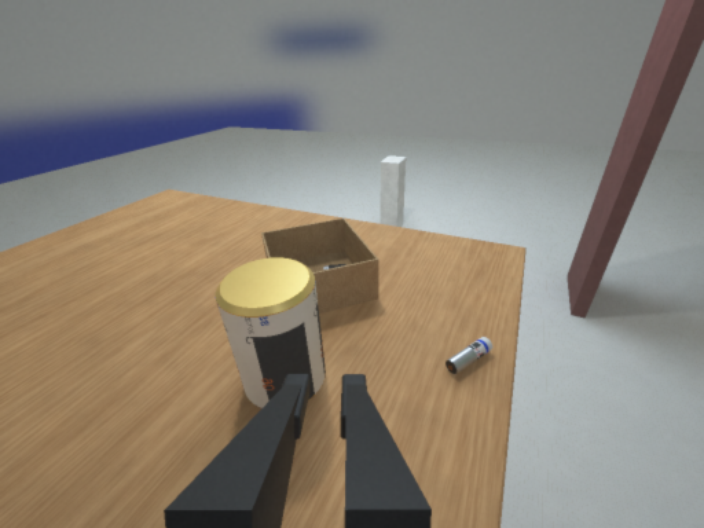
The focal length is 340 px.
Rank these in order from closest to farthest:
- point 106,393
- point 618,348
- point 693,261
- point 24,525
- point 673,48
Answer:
point 24,525, point 106,393, point 673,48, point 618,348, point 693,261

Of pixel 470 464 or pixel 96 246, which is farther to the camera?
pixel 96 246

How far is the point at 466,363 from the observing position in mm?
305

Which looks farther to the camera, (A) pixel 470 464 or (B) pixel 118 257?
(B) pixel 118 257

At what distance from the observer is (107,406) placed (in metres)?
0.292

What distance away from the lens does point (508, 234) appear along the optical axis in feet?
6.663

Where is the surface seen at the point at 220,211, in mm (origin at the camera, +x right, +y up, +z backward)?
(-262, 105, -668)

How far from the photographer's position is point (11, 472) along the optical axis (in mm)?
247

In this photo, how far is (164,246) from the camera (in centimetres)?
54.5

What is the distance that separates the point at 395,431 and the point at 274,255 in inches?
11.32

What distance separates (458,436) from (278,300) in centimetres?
17.2

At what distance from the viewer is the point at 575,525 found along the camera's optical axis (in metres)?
0.781

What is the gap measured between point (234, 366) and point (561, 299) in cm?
156.5

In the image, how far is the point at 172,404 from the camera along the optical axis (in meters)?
0.291

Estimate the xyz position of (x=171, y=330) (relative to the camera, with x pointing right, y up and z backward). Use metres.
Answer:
(-0.201, -0.074, -0.372)

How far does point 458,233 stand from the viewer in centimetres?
207.2

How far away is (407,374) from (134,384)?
0.254 meters
